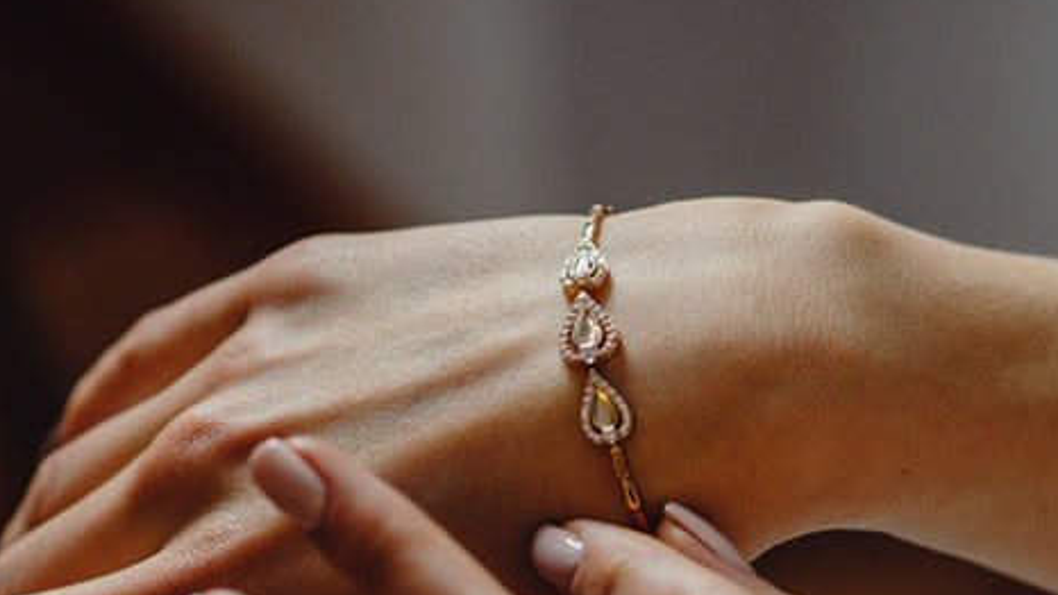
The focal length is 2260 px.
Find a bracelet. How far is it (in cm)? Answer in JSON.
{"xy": [593, 350], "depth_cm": 32.9}
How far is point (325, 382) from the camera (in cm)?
34.2
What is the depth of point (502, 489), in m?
0.329
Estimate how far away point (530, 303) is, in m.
0.338
